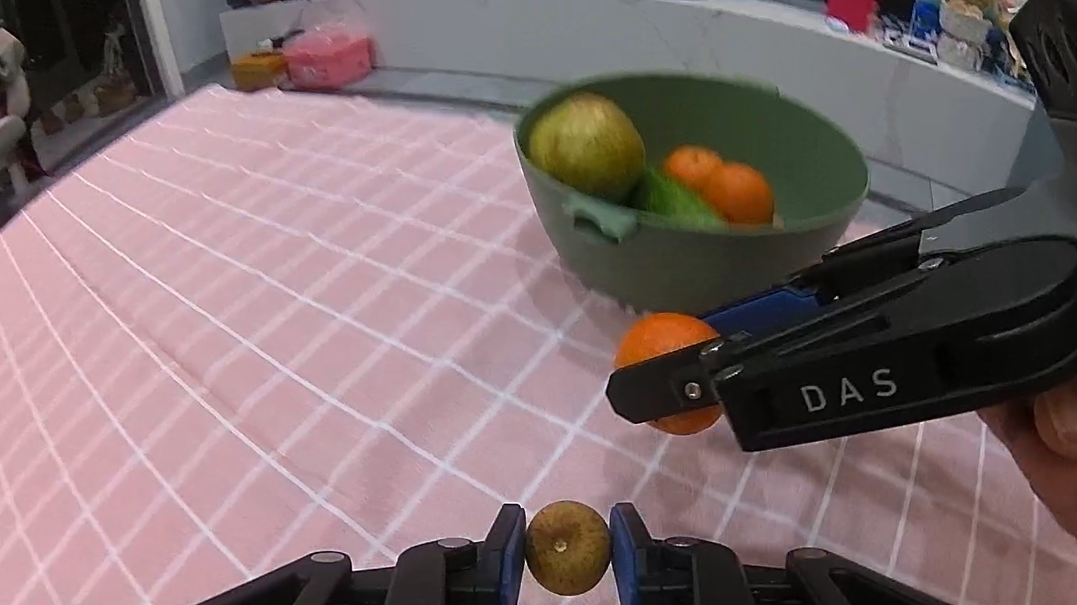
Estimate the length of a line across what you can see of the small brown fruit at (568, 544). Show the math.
Actual size ≈ 2.3 cm
Opposite edges: (568, 500), (568, 596)
Size in the image = 596 − 500 = 96 px
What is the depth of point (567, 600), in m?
0.220
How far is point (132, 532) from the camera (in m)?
0.231
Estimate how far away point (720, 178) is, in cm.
30.0
